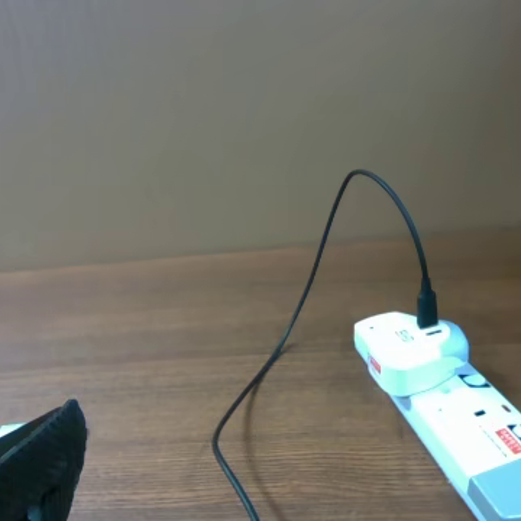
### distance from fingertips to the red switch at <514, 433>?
242 mm

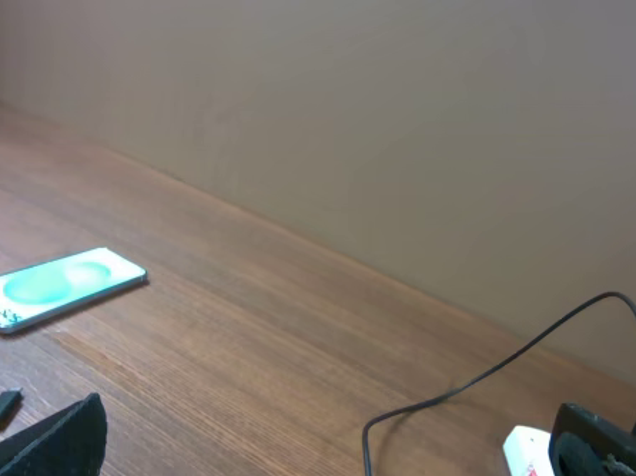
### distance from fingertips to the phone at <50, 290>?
383 mm

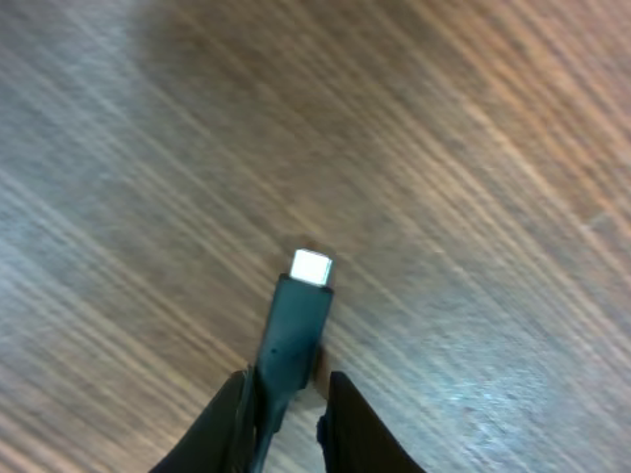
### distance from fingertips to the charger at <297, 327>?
14 mm

